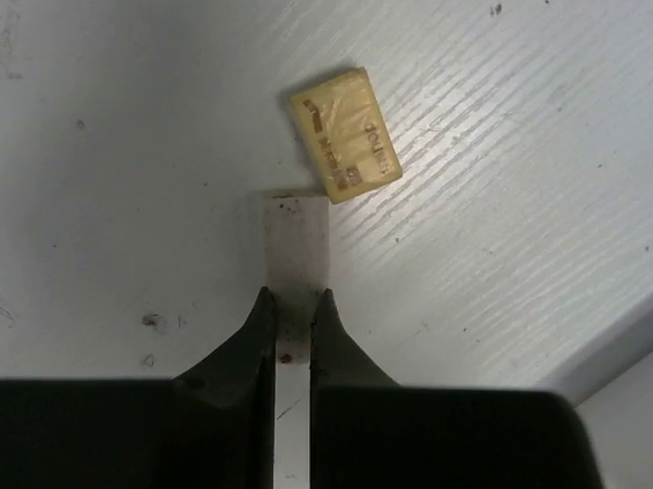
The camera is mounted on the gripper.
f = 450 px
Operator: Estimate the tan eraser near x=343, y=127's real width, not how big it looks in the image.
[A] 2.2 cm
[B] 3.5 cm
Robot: [A] 2.2 cm
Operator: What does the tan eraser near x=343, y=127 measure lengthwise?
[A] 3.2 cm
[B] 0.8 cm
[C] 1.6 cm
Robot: [A] 3.2 cm
